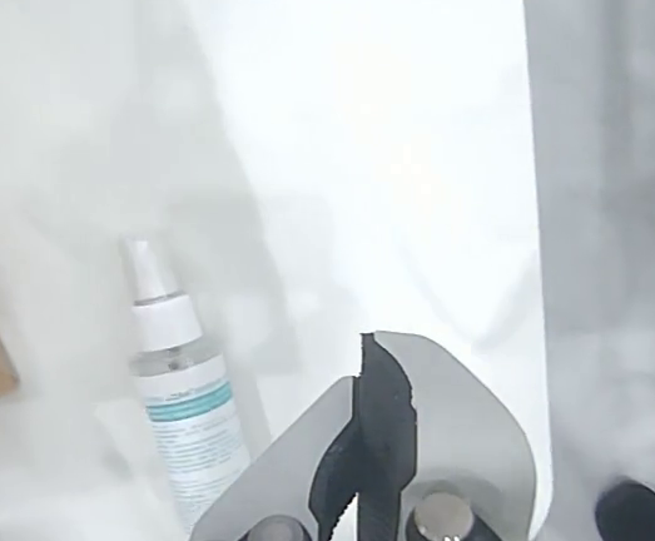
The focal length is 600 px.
Report the point-to-point distance between the bench at (341,56) and pixel (139,448). Give it in m.
=> Approx. 0.206 m.
By how much does the camera's distance to pixel (139,448) exceed its distance to the bench at (341,56) (m)?
=> Approx. 0.062 m.
Determine whether pixel (29,340) is positioned farther from the camera than pixel (292,301). Yes or no?
=> Yes.
Give the depth of pixel (51,307) relative to the camera. Give it in m.
=> Approx. 0.297 m.
